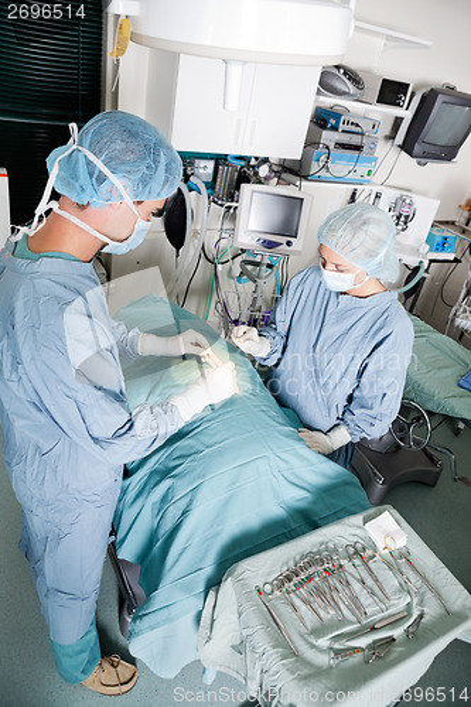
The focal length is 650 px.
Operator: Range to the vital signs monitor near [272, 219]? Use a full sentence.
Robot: From where the picture was taken, the vital signs monitor near [272, 219] is about 269.8 centimetres away.
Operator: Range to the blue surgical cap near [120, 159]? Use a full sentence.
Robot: From where the picture was taken, the blue surgical cap near [120, 159] is about 136.9 centimetres away.
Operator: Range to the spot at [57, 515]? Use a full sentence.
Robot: From where the picture was taken, the spot at [57, 515] is about 156.6 centimetres away.
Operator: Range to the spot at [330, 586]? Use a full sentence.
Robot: From where the picture was taken, the spot at [330, 586] is about 141.4 centimetres away.
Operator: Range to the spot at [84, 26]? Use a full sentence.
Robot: From where the picture was taken, the spot at [84, 26] is about 267.2 centimetres away.
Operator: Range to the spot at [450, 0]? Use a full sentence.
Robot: From where the picture was taken, the spot at [450, 0] is about 316.4 centimetres away.
